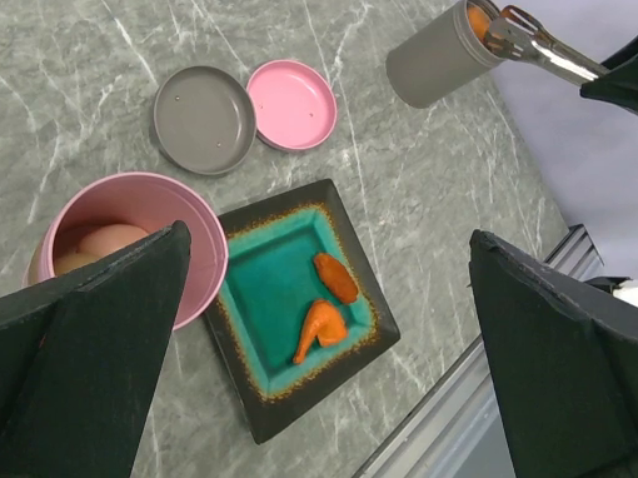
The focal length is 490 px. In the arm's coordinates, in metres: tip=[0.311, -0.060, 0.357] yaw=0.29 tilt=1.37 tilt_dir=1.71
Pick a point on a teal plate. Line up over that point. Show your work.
Teal plate: pixel (269, 289)
Going straight down, the gripper lands at: (99, 342)
Gap right in the image ~ 0.149 m
Gap up in the image ~ 0.064 m
Image right, in the arm's axes = (cos(yaw), sin(yaw)) = (cos(0.29), sin(0.29)) = (0.958, 0.286)
Image up, in the arm's axes = (-sin(yaw), cos(yaw)) = (-0.286, 0.958)
Move = gap right * image right + gap up * image up = 0.149 * (0.958, 0.286) + 0.064 * (-0.286, 0.958) = (0.124, 0.104) m
New position = tip + move = (0.311, -0.060) + (0.124, 0.104) = (0.435, 0.044) m
Distance to move = sqrt(0.124**2 + 0.104**2) = 0.162 m
Lined up before the move (within 0.02 m)? 0.162 >= 0.02, so no
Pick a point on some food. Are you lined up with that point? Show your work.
Food: pixel (333, 274)
Going straight down, the gripper lands at: (99, 342)
Gap right in the image ~ 0.218 m
Gap up in the image ~ 0.088 m
Image right, in the arm's axes = (cos(yaw), sin(yaw)) = (cos(0.29), sin(0.29)) = (0.958, 0.286)
Image up, in the arm's axes = (-sin(yaw), cos(yaw)) = (-0.286, 0.958)
Move = gap right * image right + gap up * image up = 0.218 * (0.958, 0.286) + 0.088 * (-0.286, 0.958) = (0.184, 0.147) m
New position = tip + move = (0.311, -0.060) + (0.184, 0.147) = (0.495, 0.087) m
Distance to move = sqrt(0.184**2 + 0.147**2) = 0.236 m
Lined up (within 0.02 m)? 0.236 >= 0.02, so no
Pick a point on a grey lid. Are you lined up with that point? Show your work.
Grey lid: pixel (205, 124)
Going straight down, the gripper lands at: (99, 342)
Gap right in the image ~ 0.054 m
Gap up in the image ~ 0.224 m
Image right, in the arm's axes = (cos(yaw), sin(yaw)) = (cos(0.29), sin(0.29)) = (0.958, 0.286)
Image up, in the arm's axes = (-sin(yaw), cos(yaw)) = (-0.286, 0.958)
Move = gap right * image right + gap up * image up = 0.054 * (0.958, 0.286) + 0.224 * (-0.286, 0.958) = (-0.012, 0.230) m
New position = tip + move = (0.311, -0.060) + (-0.012, 0.230) = (0.299, 0.170) m
Distance to move = sqrt((-0.012)**2 + 0.230**2) = 0.230 m
Lined up (within 0.02 m)? 0.230 >= 0.02, so no
